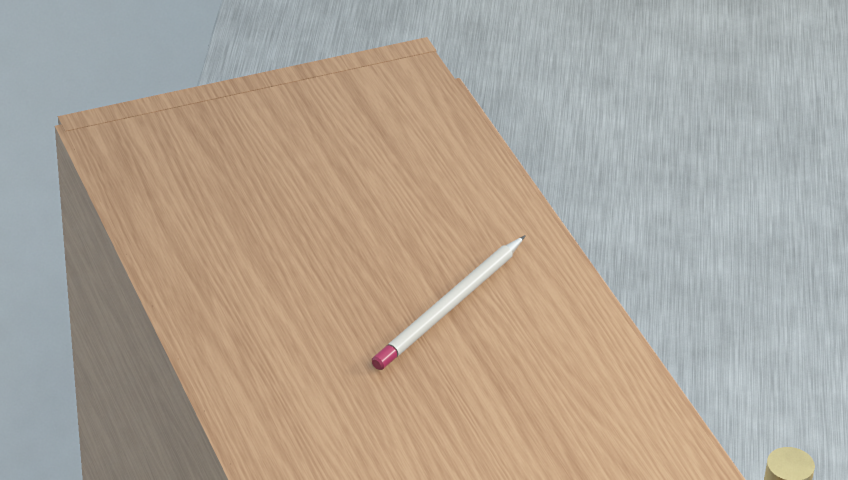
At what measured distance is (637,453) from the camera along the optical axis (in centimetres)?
106.4

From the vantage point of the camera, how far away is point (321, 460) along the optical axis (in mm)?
1054

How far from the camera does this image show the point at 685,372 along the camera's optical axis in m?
1.940

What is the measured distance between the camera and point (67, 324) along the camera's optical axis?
3.192 m

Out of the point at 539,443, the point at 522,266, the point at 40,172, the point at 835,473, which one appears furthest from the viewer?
the point at 40,172

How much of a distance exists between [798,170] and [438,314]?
1.078 m

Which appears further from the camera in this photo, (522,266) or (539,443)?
(522,266)

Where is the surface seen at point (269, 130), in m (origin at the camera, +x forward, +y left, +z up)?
(1.232, 0.078, 0.055)

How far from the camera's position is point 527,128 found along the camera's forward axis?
2.178 meters

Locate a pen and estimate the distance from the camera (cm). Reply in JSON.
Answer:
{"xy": [444, 305], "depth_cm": 112.4}

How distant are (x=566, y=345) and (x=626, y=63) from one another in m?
1.169

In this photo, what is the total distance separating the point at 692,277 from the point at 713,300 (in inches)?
1.26

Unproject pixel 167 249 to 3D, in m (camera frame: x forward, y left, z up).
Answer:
(1.158, 0.122, -0.005)

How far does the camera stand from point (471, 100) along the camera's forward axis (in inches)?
50.46

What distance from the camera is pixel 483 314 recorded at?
1130 millimetres

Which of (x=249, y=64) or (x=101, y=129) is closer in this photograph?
(x=101, y=129)

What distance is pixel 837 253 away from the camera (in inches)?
81.10

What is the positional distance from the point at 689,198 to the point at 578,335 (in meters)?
1.004
